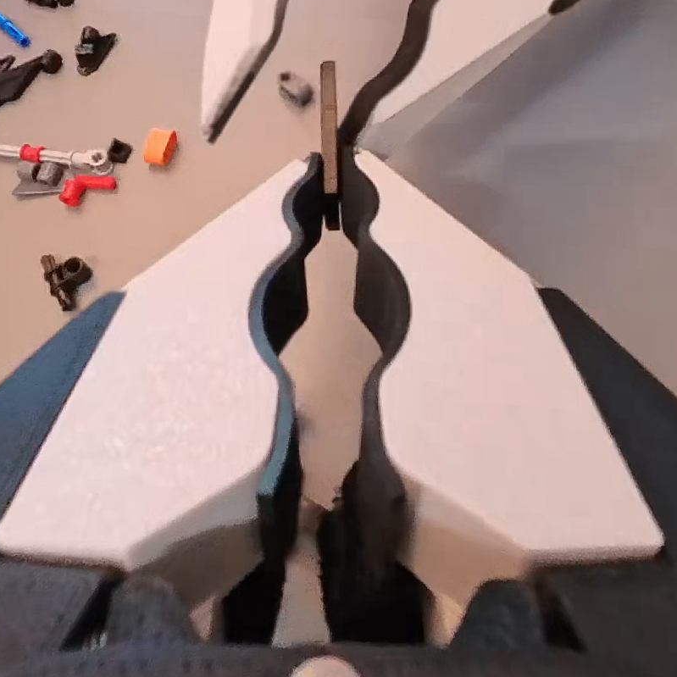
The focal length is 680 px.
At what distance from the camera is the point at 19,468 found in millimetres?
73

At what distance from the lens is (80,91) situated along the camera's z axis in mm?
276

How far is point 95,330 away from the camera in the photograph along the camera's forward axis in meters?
0.09

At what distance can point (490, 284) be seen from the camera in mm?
96

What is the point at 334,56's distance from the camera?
0.27m

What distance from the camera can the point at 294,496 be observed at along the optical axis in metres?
0.20

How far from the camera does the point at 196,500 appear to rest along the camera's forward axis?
0.07 meters
